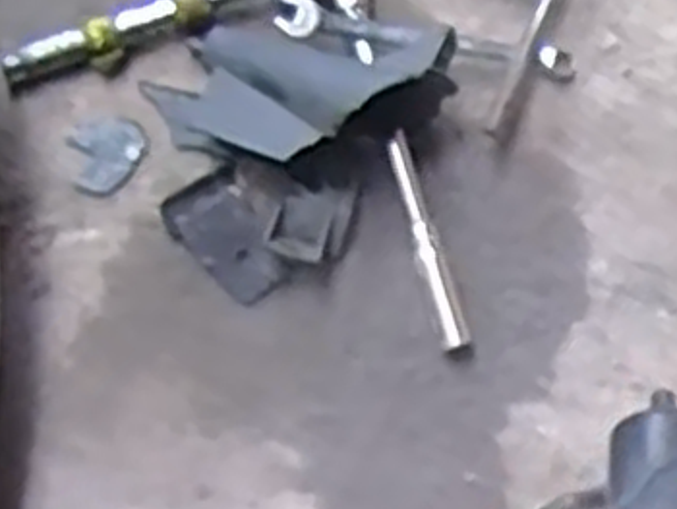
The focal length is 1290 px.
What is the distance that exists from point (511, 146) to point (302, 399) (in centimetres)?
16.8

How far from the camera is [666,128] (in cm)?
66.2

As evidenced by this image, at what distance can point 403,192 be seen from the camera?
64.0cm

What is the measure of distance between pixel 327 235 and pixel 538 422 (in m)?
0.139

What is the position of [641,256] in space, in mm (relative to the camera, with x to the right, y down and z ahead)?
(153, 1, 647)

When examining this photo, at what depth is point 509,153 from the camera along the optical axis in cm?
66.2

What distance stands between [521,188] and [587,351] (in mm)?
90

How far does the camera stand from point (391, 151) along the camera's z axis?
2.118ft

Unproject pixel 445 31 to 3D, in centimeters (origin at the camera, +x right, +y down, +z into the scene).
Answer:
(5.2, -10.9, 62.6)

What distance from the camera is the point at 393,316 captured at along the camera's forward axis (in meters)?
0.637

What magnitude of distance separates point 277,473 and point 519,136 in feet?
0.687

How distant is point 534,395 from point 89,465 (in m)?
0.217

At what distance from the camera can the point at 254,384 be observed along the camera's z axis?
25.03 inches

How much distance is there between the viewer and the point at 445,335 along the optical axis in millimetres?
631

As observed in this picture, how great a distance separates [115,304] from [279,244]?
89 millimetres

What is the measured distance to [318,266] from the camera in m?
0.638

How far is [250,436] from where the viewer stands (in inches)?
24.83

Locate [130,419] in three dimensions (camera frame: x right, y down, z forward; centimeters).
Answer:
(-10.0, 7.9, 63.4)
